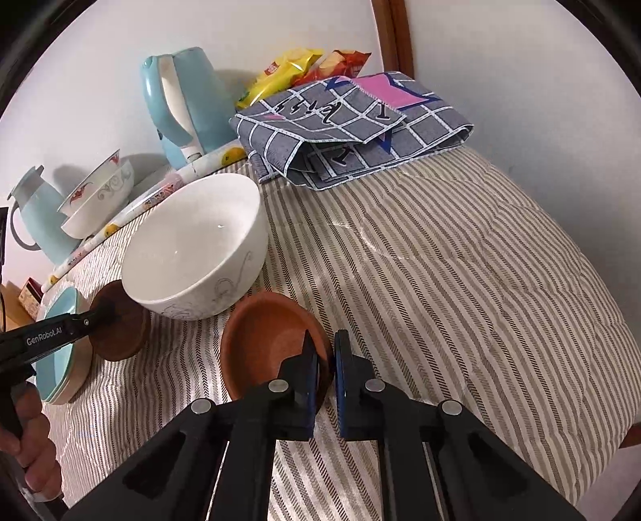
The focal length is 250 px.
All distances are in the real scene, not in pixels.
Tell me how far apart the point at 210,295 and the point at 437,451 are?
131 millimetres

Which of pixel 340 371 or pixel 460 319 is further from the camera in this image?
pixel 460 319

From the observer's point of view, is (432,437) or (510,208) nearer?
(432,437)

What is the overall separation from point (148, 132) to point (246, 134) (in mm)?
337

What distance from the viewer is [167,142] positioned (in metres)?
0.311

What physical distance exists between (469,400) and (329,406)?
8.2 cm

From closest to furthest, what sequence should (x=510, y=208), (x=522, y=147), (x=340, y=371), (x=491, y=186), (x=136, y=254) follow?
1. (x=340, y=371)
2. (x=136, y=254)
3. (x=510, y=208)
4. (x=491, y=186)
5. (x=522, y=147)

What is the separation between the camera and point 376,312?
154 millimetres

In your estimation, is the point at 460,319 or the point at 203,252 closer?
the point at 460,319

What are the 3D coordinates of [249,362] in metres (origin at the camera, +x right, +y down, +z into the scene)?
(-0.038, 0.054, 0.121)

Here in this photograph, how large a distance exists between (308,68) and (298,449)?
47.2 centimetres

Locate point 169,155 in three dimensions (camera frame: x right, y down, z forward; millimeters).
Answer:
(-255, -180, 338)

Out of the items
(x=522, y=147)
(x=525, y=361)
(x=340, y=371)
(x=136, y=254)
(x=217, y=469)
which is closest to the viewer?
(x=217, y=469)

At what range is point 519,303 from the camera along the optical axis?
13.2 centimetres

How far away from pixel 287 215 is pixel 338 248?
66mm

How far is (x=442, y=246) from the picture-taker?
17.4 centimetres

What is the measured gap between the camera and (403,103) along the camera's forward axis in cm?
26.1

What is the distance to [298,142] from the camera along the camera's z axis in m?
0.195

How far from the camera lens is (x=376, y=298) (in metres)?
0.160

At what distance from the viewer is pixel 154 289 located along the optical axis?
6.23 inches

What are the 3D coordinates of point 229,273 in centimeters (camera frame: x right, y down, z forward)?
(-5.1, 0.7, 13.2)

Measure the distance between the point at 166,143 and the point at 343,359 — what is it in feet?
1.350

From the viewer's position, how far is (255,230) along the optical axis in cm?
14.3
